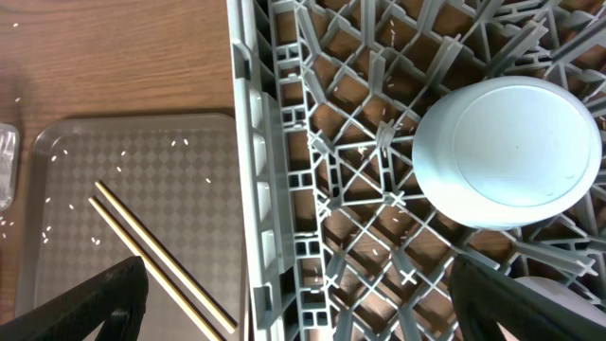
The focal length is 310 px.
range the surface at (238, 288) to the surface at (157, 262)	4 inches
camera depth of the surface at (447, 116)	8 inches
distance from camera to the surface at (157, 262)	14 inches
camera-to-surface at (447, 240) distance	11 inches
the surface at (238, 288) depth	13 inches
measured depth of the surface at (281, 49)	13 inches
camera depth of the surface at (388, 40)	12 inches
